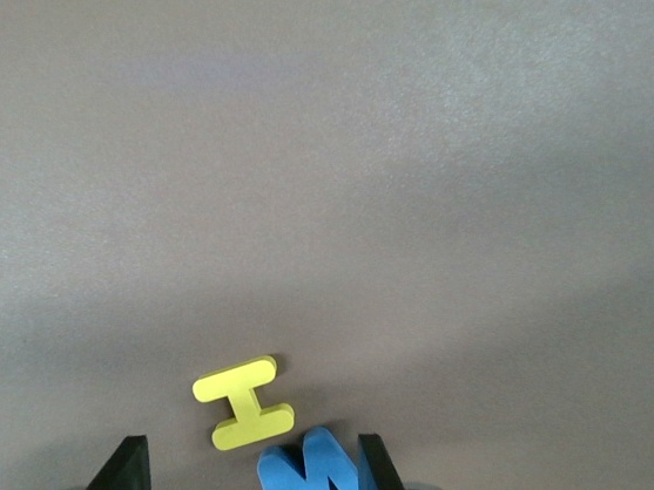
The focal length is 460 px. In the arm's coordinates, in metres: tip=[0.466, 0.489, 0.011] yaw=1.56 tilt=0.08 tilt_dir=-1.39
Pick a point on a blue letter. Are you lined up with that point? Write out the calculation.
Blue letter: at (329, 465)
Going straight down, the gripper lands at: (255, 440)
Gap right in the picture ≈ 0.027 m
Gap up in the picture ≈ -0.011 m
Picture right, in the arm's axes = (cos(yaw), sin(yaw)) = (cos(1.56), sin(1.56)) = (0.011, 1.000)
Picture up, in the arm's axes = (-sin(yaw), cos(yaw)) = (-1.000, 0.011)
Move = gap right × picture right + gap up × picture up = 0.027 × (0.011, 1.000) + (-0.011) × (-1.000, 0.011) = (0.011, 0.027) m
Target = tip + move = (0.466, 0.489) + (0.011, 0.027) = (0.477, 0.516) m
Length of the move = √(0.011² + 0.027²) = 0.029 m
Lined up (within 0.02 m)? 0.029 ≥ 0.02, so no
